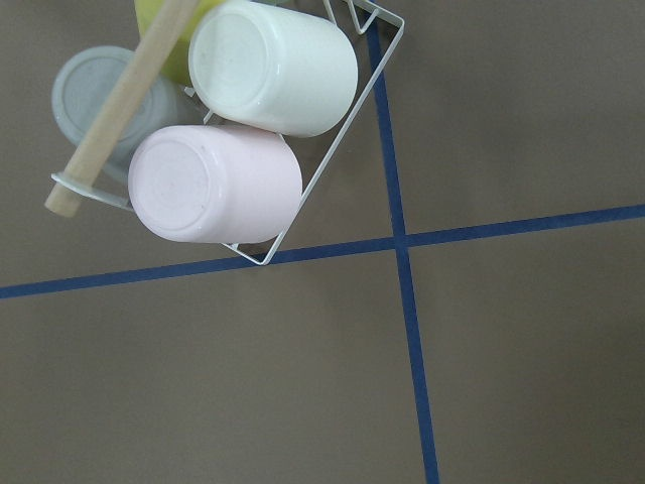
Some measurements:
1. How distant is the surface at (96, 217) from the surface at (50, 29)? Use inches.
Looks like 7.0in.
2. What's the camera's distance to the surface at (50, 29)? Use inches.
Somewhere near 16.5in.
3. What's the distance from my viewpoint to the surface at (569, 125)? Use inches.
Roughly 14.4in.
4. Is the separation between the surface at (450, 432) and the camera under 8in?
no
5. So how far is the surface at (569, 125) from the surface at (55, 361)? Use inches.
It comes to 18.2in.
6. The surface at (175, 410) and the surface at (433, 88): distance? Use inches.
I get 13.2in.
